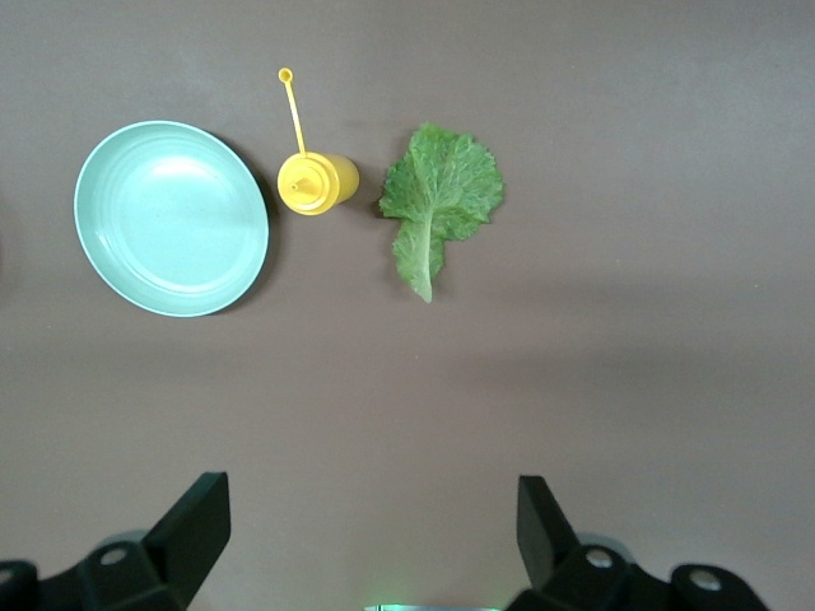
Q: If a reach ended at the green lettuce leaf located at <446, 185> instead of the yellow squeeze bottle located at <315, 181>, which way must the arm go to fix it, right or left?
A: left
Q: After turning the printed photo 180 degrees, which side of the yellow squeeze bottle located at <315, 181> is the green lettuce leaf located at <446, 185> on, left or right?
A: left
